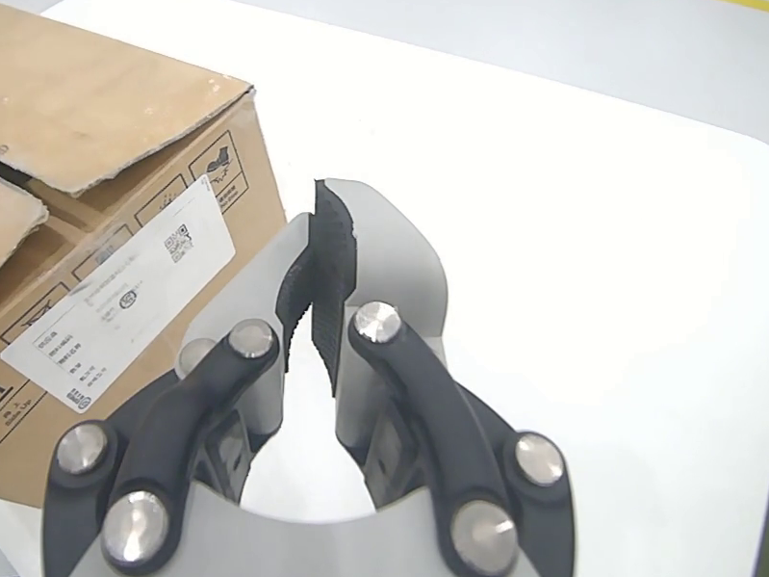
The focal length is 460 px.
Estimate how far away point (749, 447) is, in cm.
25.5
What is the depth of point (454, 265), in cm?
36.3
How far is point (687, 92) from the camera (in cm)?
129.7
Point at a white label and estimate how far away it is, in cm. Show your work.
Location: (88, 338)
Opposite edges: (39, 385), (223, 218)
Size in pixels = √((223 - 39)² + (385 - 218)²) = 248 px
Actual size ≈ 12.7 cm
Depth = focal length × actual size / size in pixels = 460 × 12.7 / 248 = 23.6 cm
